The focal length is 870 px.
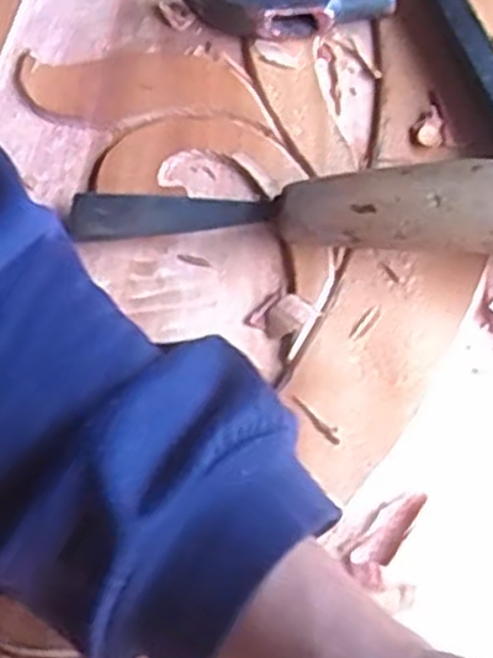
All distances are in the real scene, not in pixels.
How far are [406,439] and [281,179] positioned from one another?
0.439ft

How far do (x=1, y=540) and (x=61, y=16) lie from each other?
11.60 inches

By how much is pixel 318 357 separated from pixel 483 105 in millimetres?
142

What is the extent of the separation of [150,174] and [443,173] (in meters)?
0.141

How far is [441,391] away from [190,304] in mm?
112

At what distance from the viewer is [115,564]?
248 mm

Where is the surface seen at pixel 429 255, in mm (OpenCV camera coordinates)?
(78, -32, 364)

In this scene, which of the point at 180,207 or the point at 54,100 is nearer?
the point at 180,207

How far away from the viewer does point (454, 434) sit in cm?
33.6

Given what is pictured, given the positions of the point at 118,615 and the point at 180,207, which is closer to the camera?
the point at 118,615

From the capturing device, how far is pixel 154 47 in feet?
1.469

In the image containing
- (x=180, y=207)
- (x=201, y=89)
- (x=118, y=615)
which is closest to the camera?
(x=118, y=615)

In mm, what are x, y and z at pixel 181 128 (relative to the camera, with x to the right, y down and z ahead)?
(-31, -98, 416)

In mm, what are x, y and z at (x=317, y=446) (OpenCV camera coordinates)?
(27, 44, 338)

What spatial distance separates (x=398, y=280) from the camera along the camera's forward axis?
0.366m

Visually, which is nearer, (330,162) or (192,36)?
(330,162)

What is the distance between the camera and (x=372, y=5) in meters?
0.423

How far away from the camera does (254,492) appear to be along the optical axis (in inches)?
10.41

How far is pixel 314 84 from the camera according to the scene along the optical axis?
0.420m

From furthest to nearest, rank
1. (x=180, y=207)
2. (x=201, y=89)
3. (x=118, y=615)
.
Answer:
(x=201, y=89) → (x=180, y=207) → (x=118, y=615)

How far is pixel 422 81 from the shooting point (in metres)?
0.411

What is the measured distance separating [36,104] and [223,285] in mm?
146

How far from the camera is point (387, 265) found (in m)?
0.368
